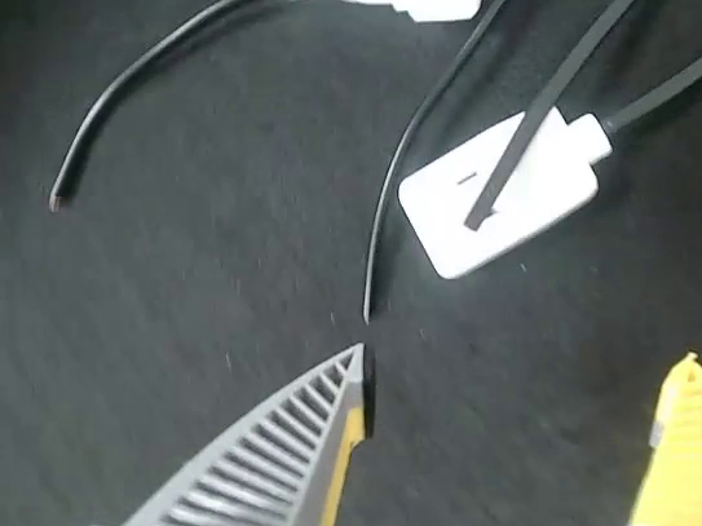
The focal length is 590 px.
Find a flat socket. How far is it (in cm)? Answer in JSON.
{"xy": [503, 202], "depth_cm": 15.6}
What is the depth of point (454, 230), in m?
0.16
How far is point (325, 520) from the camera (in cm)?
9.5
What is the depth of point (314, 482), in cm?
9.1
